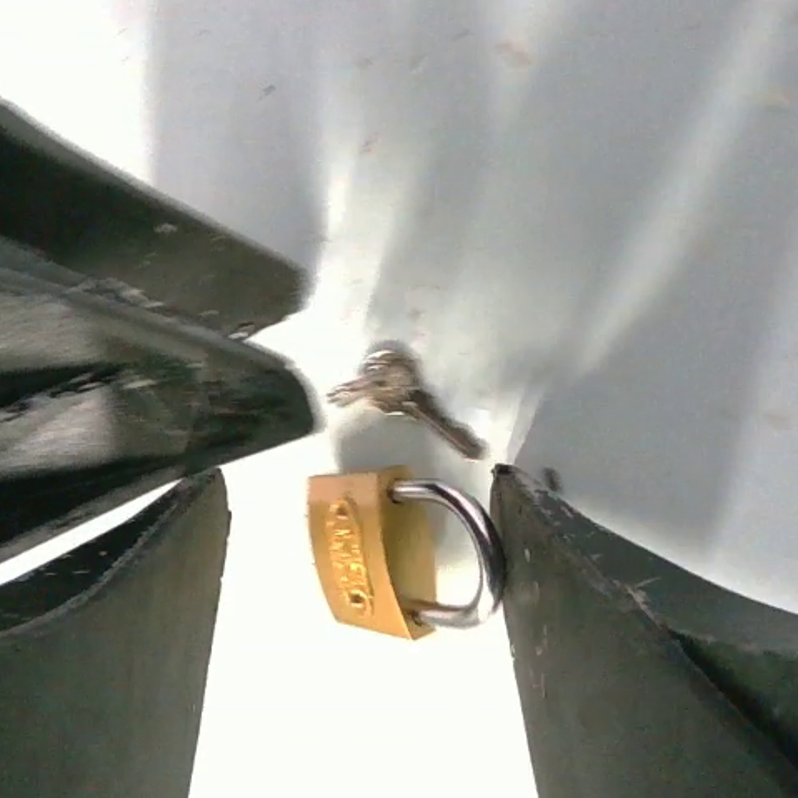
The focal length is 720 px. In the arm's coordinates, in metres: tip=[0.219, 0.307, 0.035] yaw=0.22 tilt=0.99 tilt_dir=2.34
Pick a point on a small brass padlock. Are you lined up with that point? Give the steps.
Small brass padlock: pixel (370, 550)
Going straight down, the gripper lands at: (376, 478)
Error right in the picture ≈ 0.000 m
Error up in the picture ≈ -0.015 m
Picture right, in the arm's axes = (cos(yaw), sin(yaw)) = (cos(0.22), sin(0.22)) = (0.976, 0.218)
Picture up, in the arm's axes = (-sin(yaw), cos(yaw)) = (-0.218, 0.976)
Move = error right · picture right + error up · picture up = 0.000 · (0.976, 0.218) + (-0.015) · (-0.218, 0.976) = (0.003, -0.015) m
New position = tip + move = (0.219, 0.307) + (0.003, -0.015) = (0.222, 0.292) m
Length of the move = √(0.003² + (-0.015)²) = 0.015 m
Lined up (within 0.02 m)? 0.015 < 0.02, so yes
